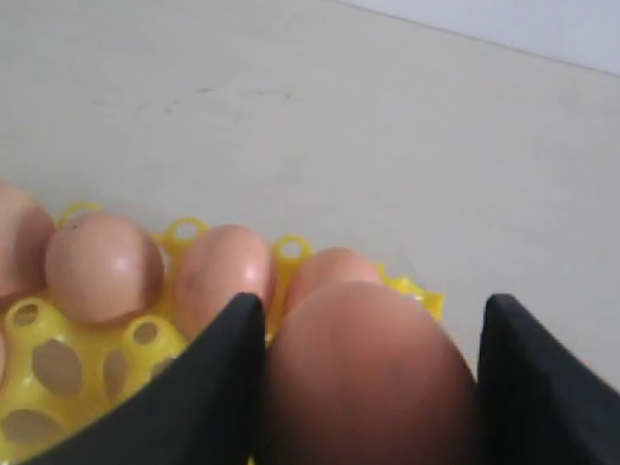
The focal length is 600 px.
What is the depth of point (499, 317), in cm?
10.7
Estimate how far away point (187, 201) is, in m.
0.34
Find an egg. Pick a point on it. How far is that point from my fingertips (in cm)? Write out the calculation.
Where the fingertips would meet: at (376, 336), depth ≈ 12.0 cm
Egg: at (369, 409), depth ≈ 9.2 cm
Forward = object depth − fingertip depth = 9.2 − 12.0 = -2.8 cm
Right of the fingertips ≈ -0.1 cm
Down from the fingertips ≈ 0.3 cm
Straight-line distance = √(forward² + right² + down²) = √((-2.8)² + (-0.1)² + 0.3²) = 2.8 cm
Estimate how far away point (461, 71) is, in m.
0.44
